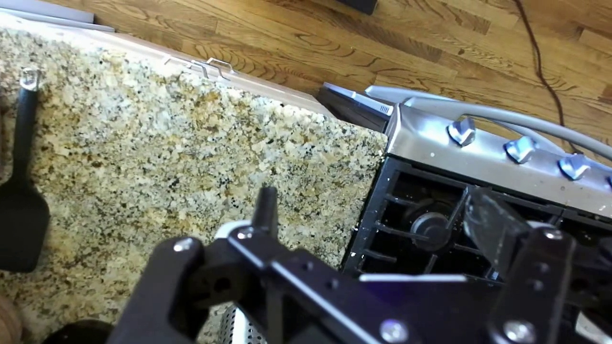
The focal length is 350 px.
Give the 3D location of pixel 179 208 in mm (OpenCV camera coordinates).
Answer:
(-227, 62, 618)

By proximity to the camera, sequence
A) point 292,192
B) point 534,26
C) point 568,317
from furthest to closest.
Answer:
point 534,26
point 568,317
point 292,192

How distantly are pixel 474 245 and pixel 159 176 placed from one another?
62.1 cm

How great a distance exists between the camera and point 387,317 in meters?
0.072

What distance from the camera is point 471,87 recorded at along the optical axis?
1.577 m

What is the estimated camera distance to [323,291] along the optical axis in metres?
0.083

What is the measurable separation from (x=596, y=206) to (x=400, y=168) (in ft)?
1.389

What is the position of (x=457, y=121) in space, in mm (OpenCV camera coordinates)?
(295, -102, 691)

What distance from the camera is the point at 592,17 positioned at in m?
1.542

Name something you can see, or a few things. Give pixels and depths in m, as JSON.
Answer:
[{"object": "black-and-steel stove", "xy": [492, 162], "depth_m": 0.650}, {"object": "speckled tan granite bench", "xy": [168, 143], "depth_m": 0.580}]

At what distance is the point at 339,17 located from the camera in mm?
1431

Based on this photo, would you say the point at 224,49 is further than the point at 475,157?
Yes

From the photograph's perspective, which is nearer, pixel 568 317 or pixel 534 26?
pixel 568 317

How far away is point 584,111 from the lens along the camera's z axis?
167.9cm

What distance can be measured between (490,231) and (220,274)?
0.105 metres

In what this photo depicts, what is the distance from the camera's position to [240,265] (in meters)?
0.109

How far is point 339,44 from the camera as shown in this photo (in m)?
1.463

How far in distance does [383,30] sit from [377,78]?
0.636ft
